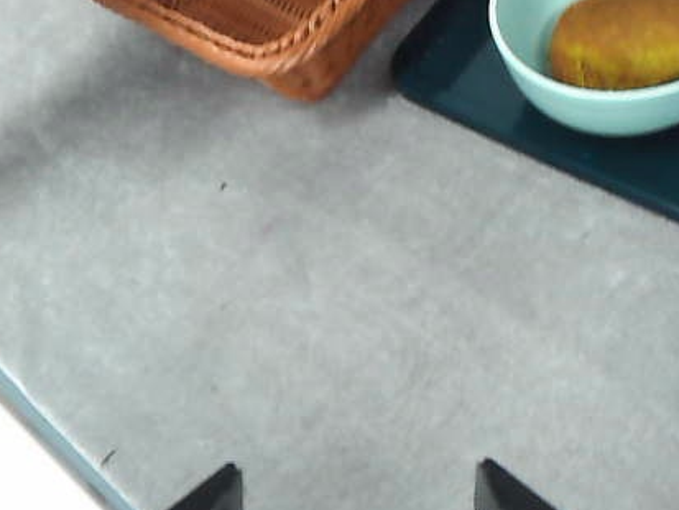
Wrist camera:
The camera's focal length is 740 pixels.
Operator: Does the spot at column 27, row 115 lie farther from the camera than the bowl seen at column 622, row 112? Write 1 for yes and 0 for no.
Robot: 1
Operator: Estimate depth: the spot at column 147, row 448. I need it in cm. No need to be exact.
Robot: The spot at column 147, row 448 has a depth from the camera of 35 cm.
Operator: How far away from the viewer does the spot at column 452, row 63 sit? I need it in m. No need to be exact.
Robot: From the lens, the spot at column 452, row 63 is about 0.41 m away.
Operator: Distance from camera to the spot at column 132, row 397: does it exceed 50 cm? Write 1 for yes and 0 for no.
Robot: 0
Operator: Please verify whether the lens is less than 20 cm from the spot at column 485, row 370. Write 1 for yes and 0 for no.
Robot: 0
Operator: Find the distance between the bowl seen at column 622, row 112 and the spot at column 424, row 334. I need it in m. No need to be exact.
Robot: Measured point to point, the bowl seen at column 622, row 112 and the spot at column 424, row 334 are 0.13 m apart.
